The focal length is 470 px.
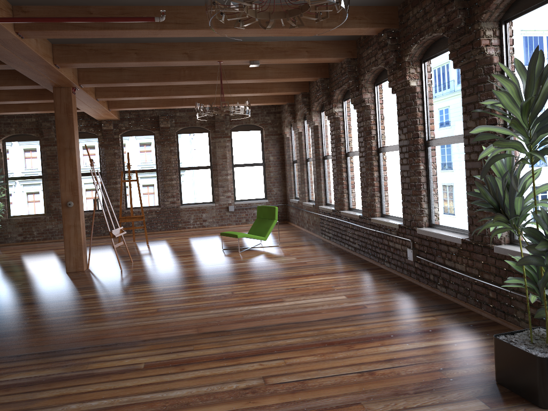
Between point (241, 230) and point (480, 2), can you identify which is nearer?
point (480, 2)

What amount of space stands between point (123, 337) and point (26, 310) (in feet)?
6.47

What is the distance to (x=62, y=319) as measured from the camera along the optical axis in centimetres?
520

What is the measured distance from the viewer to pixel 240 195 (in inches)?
528

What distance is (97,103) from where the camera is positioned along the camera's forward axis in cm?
962

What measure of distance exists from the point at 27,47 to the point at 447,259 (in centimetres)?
531

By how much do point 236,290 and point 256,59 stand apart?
3.32m

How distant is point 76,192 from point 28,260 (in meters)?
2.66

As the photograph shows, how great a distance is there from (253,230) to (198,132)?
184 inches

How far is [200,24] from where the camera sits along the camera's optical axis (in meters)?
5.34

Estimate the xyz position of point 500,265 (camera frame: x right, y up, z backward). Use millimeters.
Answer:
(2008, -727, -4199)

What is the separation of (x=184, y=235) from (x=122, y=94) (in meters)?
4.11

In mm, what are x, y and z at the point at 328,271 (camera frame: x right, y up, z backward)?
(785, -1259, -6785)

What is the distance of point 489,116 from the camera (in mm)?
4295

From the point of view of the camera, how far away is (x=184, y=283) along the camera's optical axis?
21.6 ft

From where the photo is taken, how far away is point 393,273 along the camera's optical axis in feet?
21.0

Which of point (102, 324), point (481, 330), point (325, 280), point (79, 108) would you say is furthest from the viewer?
point (79, 108)

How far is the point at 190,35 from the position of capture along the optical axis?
18.2ft

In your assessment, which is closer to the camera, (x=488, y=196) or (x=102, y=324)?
(x=488, y=196)

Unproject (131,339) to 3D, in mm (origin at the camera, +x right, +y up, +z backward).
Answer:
(-1320, -1449, -4404)

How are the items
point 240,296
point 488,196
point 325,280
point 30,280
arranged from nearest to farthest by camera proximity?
point 488,196, point 240,296, point 325,280, point 30,280

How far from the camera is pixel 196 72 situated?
822cm

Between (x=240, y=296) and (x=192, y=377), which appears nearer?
(x=192, y=377)
